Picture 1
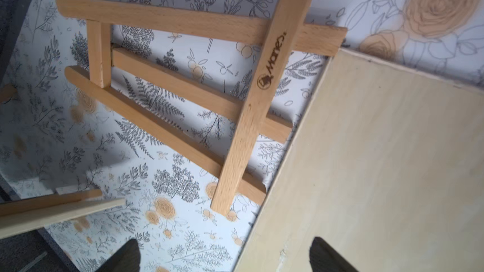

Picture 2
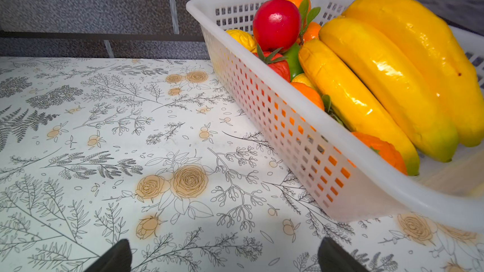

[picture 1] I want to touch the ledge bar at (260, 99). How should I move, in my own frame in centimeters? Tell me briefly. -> Approximately 2.9 centimeters right, 4.7 centimeters up and 8.9 centimeters forward.
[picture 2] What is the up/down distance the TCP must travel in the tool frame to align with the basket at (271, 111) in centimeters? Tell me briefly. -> 3.1 centimeters up.
